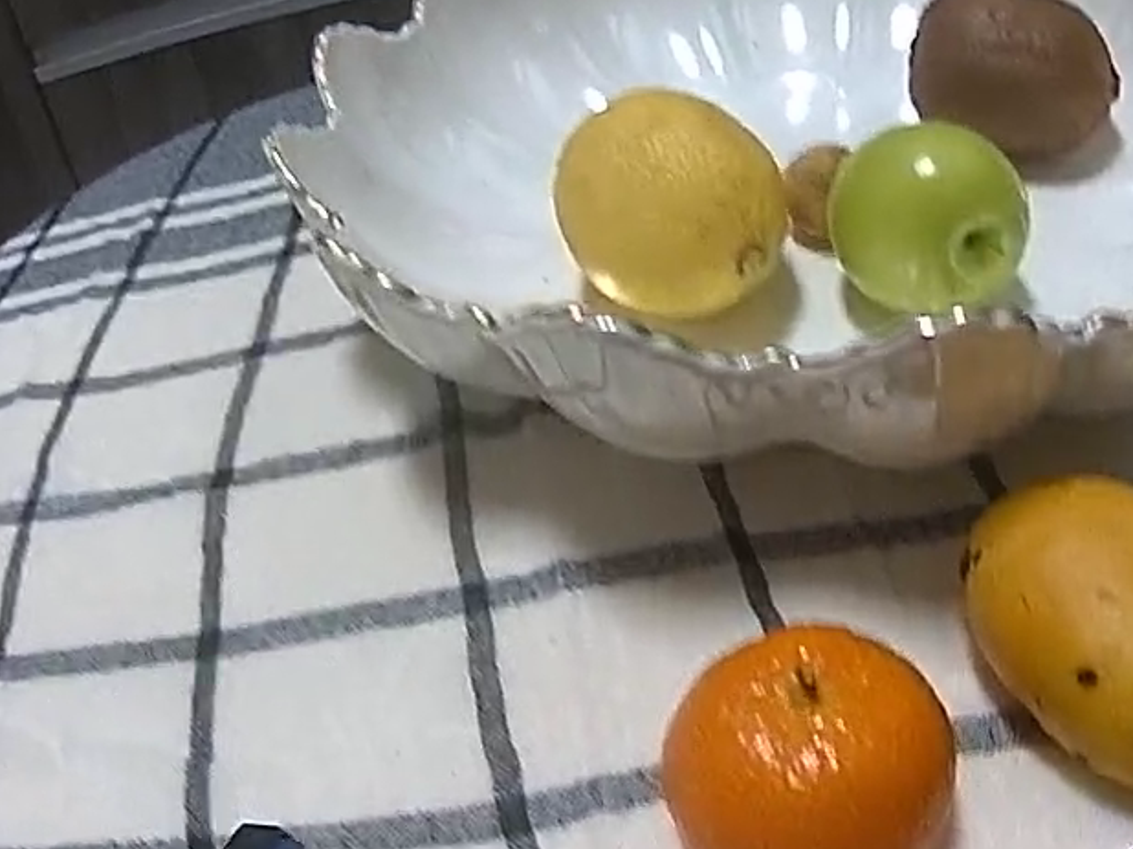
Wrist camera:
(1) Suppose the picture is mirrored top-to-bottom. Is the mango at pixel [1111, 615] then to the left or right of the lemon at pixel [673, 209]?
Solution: Right.
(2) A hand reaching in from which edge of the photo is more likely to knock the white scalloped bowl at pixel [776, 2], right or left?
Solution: Right.
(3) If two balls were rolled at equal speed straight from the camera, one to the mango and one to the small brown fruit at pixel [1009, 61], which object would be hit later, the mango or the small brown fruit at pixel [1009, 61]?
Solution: The small brown fruit.
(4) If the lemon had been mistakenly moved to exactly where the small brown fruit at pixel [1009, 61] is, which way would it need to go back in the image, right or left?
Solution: Left.
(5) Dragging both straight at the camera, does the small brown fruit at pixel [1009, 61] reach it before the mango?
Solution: No.
